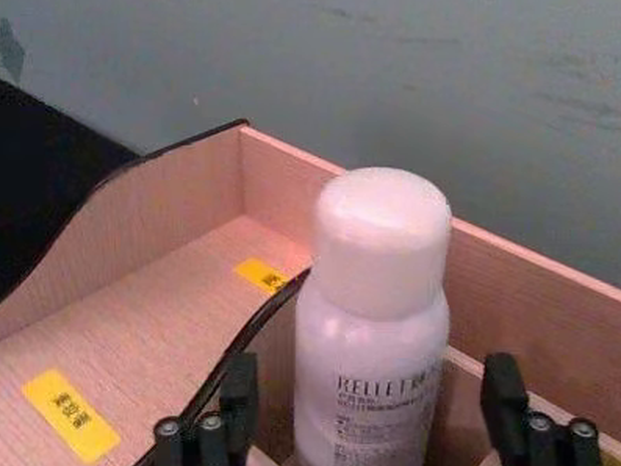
what depth is the cleanser located at (376, 322) at
No need to be exact. 0.16 m
quick q: the spot at pixel (360, 221) farther from cam than the spot at pixel (419, 125)? True or false? false
Camera-to-spot at pixel (132, 46) range? No need to be exact. 0.52 m
how far away is the spot at pixel (509, 379) from the camera in this shot
No need to be exact. 0.15 m
Does the spot at pixel (329, 204) lie farther from the camera than the spot at pixel (606, 47)? True or false? false
Quick one: depth of the spot at pixel (243, 10)? No need to be exact. 0.41 m
